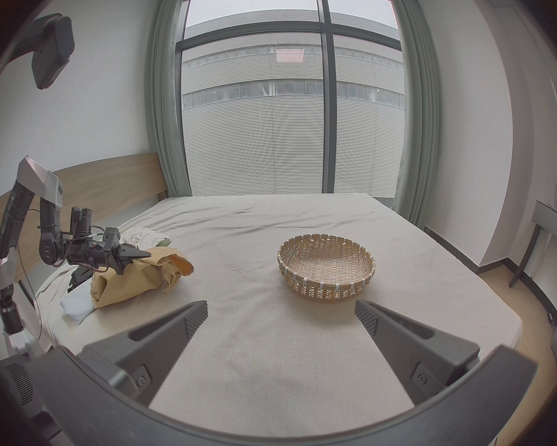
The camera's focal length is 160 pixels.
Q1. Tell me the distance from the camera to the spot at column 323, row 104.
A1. 1188 mm from the camera.

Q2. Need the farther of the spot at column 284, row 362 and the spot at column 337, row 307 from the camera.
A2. The spot at column 337, row 307, it's more distant.

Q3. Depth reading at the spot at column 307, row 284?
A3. 337 mm, roughly.

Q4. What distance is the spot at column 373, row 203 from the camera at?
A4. Close to 1090 mm.

